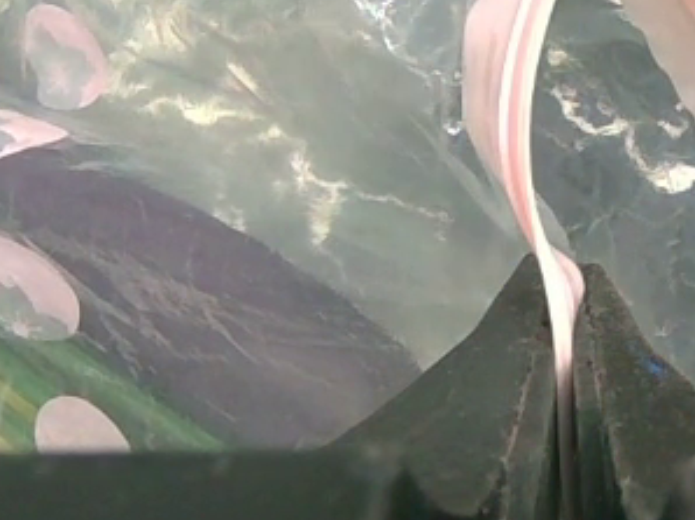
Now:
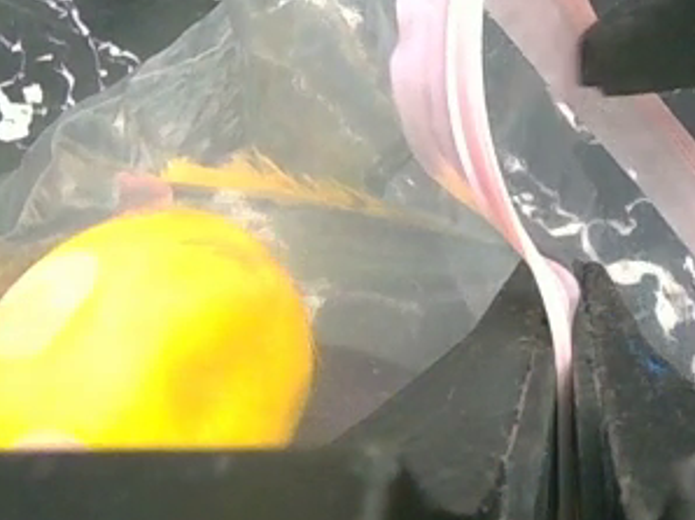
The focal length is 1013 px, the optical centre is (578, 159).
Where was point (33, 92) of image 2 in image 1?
out of view
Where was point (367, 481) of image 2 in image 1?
on the gripper
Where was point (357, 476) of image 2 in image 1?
on the gripper
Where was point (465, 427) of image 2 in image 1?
on the gripper
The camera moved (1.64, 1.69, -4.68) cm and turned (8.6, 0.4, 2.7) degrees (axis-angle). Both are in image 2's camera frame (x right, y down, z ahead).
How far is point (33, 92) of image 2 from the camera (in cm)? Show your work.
In image 1: out of view, so can't triangulate
Depth ≈ 37.8 cm
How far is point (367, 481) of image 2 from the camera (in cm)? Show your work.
In image 1: it moves with the camera, so can't triangulate
Depth ≈ 3.4 cm
